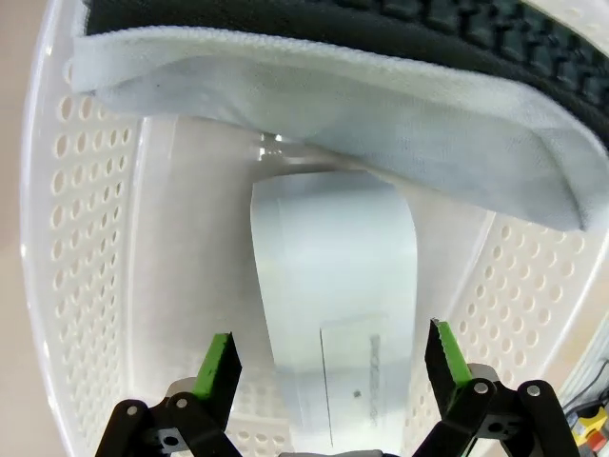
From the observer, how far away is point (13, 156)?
133mm

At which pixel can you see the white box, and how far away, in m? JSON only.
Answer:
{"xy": [333, 276], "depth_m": 0.113}

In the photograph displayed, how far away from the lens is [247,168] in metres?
0.162

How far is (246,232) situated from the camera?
16.8cm

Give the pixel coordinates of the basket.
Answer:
(81, 248)

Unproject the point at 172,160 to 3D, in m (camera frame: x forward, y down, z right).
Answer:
(0.154, -0.036, -0.059)

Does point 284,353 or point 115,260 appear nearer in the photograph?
point 284,353

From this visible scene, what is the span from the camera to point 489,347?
0.492 feet

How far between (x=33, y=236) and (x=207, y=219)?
3.32 inches

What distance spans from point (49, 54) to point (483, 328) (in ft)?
0.718

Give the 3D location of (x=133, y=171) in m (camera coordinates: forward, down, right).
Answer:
(0.150, -0.030, -0.077)

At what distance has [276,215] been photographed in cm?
11.2

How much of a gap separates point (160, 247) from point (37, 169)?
78 mm

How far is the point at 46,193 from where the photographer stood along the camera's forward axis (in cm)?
9.7

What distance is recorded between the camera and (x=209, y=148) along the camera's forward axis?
15.7cm

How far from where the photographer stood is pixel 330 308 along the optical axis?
117 mm

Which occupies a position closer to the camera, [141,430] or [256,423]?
[141,430]

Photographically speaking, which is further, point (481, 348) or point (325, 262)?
point (481, 348)

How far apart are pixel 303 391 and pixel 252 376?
0.067 m

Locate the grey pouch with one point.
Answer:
(362, 125)
